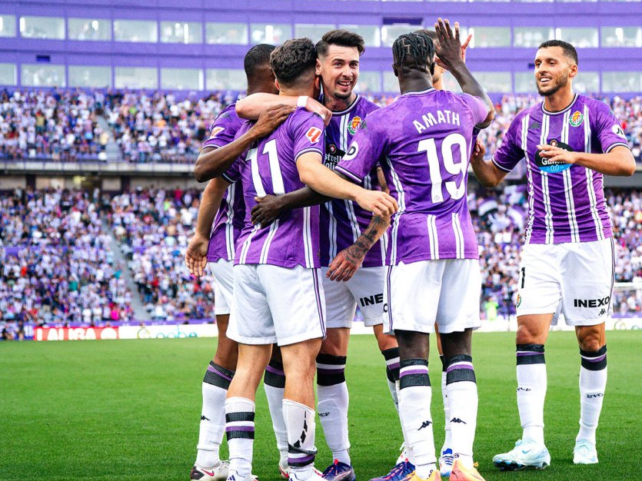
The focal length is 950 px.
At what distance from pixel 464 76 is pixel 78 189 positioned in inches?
1785

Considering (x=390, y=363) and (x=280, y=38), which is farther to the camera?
(x=280, y=38)

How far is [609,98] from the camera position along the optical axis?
182 feet

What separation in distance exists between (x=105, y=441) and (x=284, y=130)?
3.82m

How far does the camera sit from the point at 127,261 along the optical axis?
143 ft

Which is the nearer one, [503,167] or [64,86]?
[503,167]

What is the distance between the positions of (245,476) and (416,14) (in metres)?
53.6

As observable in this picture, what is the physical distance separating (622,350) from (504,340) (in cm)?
743

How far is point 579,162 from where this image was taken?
6371mm

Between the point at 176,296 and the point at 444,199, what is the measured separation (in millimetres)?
35619

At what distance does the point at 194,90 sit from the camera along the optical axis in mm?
55286

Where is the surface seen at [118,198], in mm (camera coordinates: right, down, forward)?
(-10106, -2089, 47999)

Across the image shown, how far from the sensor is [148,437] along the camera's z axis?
8.70 meters

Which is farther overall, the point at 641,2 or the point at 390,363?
the point at 641,2

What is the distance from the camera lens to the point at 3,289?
3921 cm

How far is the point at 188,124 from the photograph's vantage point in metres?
51.4

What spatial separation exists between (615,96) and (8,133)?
33.8m

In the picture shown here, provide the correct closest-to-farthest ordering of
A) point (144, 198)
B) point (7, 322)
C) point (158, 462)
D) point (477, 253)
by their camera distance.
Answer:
1. point (477, 253)
2. point (158, 462)
3. point (7, 322)
4. point (144, 198)

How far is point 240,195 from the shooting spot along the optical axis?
6.65 m

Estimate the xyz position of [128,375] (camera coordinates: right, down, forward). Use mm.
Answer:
(-3468, 2440, 17369)

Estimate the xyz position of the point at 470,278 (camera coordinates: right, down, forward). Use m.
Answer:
(0.94, 0.24, 5.89)

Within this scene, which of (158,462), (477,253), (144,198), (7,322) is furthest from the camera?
(144,198)

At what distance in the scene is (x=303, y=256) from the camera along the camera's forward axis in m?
5.95
